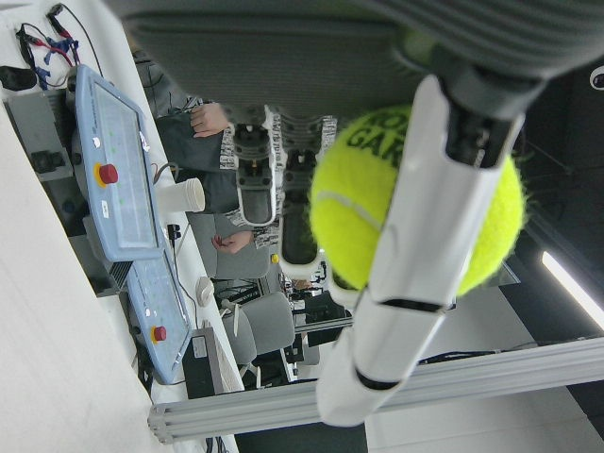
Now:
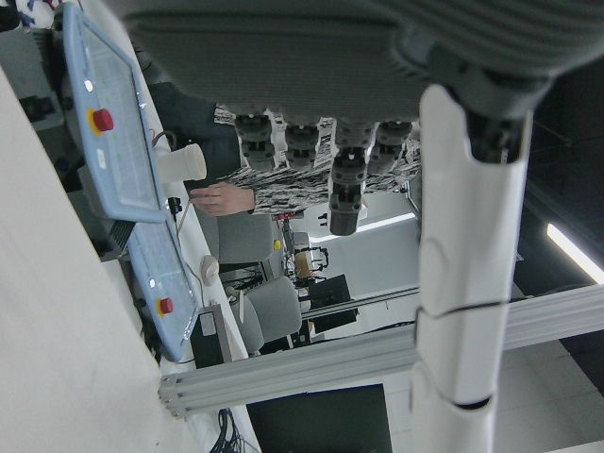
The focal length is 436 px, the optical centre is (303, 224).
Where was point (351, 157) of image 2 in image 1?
moved
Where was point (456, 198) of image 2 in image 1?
moved
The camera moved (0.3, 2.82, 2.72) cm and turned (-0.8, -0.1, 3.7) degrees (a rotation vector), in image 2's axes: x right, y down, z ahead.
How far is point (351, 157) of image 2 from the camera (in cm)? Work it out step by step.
In image 1: it moved, so can't triangulate
Depth by eye ≈ 19.6 cm
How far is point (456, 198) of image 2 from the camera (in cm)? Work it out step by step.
In image 1: it moved, so can't triangulate
Depth by eye ≈ 8.0 cm
